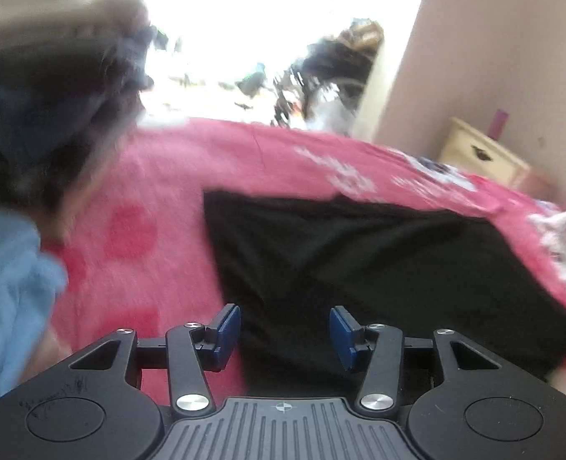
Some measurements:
Prompt: Length of the straight line joining the black garment at (367, 273) and the spot at pixel (251, 89) (cm)?
Response: 195.9 centimeters.

Prompt: Need depth of the black garment at (367, 273) from the camera. Use cm.
Response: 26.6 centimeters.

Prompt: At what distance from the camera does the spot at pixel (255, 362) appear (cm)?
Response: 17.3 centimeters.

Prompt: The spot at pixel (341, 261) vs the spot at pixel (53, 185): how much deeper into the scene is the first (cm)?
Response: 10.2 centimeters.

Prompt: Checking: how far is the spot at pixel (251, 89) from my camera right now (cm)?
Response: 193.7 centimeters.

Prompt: Need depth of the spot at pixel (272, 66) from the camera. Use cm.
Response: 197.7 centimeters.

